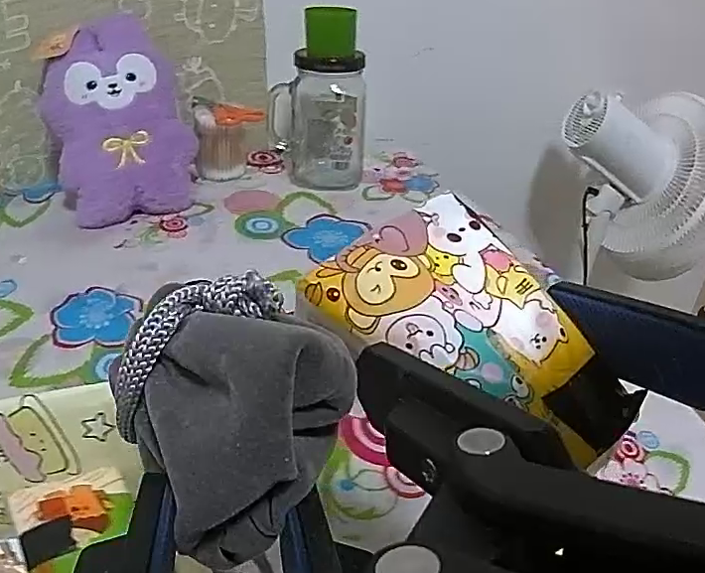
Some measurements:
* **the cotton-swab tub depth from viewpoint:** 63.3 cm
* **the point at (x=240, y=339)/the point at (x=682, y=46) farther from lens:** the point at (x=682, y=46)
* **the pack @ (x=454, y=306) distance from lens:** 13.4 cm
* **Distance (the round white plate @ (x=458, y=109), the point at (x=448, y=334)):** not visible
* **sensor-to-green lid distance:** 57.0 cm
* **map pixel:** no map visible
